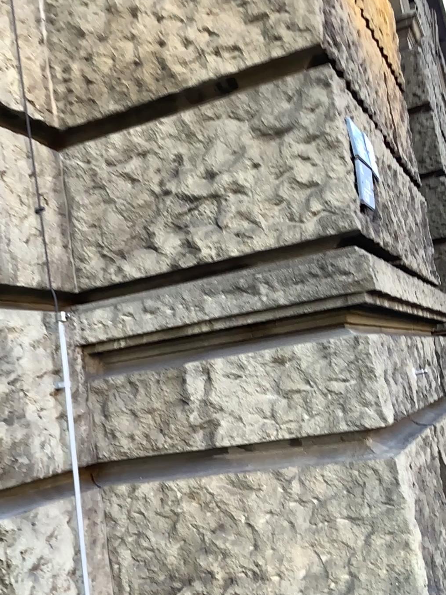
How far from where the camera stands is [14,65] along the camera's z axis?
80.2 inches

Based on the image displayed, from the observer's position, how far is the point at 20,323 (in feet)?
6.03

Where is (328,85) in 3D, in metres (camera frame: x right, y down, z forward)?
(0.28, -0.57, 1.88)

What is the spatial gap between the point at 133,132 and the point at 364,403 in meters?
1.02

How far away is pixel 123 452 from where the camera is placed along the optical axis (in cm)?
202

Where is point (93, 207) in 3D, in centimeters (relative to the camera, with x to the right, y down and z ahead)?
(-39, -27, 211)

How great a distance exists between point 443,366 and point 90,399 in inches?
58.8

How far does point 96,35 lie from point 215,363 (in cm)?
105

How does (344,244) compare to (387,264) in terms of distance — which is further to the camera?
(387,264)

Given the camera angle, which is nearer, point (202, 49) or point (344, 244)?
point (344, 244)

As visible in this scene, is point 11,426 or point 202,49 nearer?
point 11,426

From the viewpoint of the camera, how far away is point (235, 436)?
1.87 m

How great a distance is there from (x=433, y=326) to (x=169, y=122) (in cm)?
135

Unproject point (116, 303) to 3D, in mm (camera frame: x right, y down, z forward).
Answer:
(-306, 18, 2029)

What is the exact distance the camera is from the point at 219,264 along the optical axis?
1.94 m

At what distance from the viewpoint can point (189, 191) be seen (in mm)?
1983

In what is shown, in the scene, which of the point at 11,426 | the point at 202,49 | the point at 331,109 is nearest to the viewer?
the point at 11,426

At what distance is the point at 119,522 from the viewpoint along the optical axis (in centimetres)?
198

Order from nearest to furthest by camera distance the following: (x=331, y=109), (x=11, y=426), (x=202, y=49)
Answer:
(x=11, y=426)
(x=331, y=109)
(x=202, y=49)

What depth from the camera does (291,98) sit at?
188 cm

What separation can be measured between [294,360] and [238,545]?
1.68ft

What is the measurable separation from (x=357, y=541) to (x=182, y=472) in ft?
1.72

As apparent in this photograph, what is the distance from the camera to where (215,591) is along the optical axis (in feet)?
6.14
